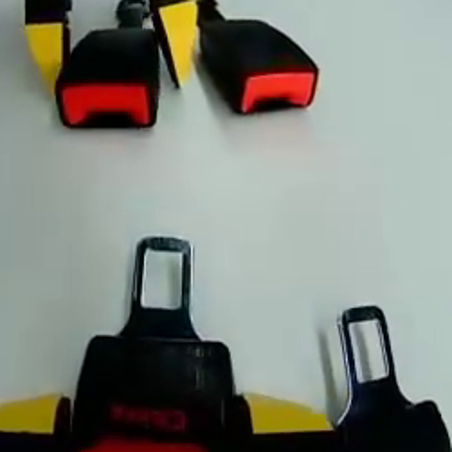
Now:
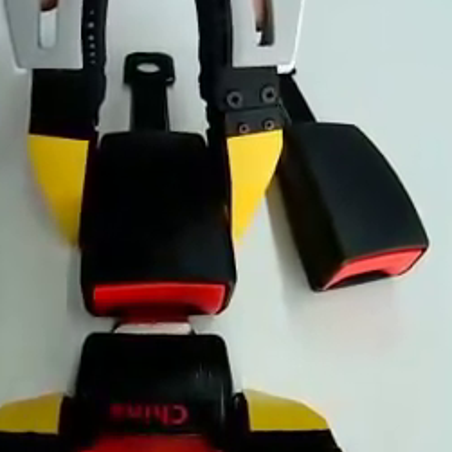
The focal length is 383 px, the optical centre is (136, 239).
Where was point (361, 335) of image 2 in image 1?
[282, 144]
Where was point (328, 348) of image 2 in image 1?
[255, 150]
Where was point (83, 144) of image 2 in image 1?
[59, 25]
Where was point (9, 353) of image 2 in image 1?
[11, 171]
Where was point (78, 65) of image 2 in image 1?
out of view
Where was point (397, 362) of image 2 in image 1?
[319, 164]
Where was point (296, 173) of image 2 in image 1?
[212, 46]
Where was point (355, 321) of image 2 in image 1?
[275, 136]
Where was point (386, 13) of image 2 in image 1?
out of view
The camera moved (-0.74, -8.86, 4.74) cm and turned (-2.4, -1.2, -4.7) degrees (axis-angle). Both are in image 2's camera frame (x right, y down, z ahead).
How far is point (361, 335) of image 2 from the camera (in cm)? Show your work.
Match in image 1: (282, 144)
Lens distortion: too large to triangulate
Estimated depth: about 13.1 cm
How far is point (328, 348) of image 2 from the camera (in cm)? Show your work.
Match in image 1: (255, 150)
Lens distortion: too large to triangulate
Estimated depth: about 13.0 cm
